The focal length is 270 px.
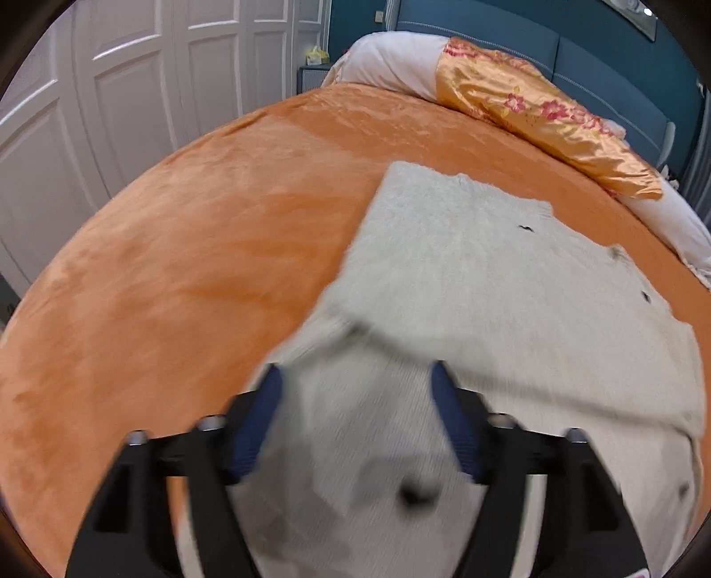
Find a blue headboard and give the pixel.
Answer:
[590,73]

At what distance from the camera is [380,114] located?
1.452 feet

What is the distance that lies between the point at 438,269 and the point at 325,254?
81 millimetres

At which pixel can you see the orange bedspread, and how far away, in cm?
(200, 267), 17.3 cm

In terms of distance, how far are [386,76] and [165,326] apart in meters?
0.840

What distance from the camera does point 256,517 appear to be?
0.293 ft

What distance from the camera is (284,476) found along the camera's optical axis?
0.105m

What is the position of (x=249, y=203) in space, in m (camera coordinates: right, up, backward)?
(-0.096, 0.085, -0.222)

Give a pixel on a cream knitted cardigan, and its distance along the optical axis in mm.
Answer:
(480, 276), 188 mm

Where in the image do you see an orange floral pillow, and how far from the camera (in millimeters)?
(542,116), 478 millimeters

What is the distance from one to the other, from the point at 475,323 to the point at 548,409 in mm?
76

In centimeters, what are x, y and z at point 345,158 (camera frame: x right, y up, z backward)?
(-1.3, 16.5, -29.4)

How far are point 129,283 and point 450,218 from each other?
26.9 cm

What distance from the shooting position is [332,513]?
97mm

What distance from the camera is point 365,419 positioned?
12.5 cm

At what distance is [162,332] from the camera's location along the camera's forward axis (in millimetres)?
139

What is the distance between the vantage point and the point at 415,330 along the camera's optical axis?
0.507 feet

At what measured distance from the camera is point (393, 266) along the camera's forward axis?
181mm

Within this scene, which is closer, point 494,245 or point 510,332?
point 510,332

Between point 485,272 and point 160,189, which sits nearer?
point 485,272

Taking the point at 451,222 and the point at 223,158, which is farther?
the point at 223,158
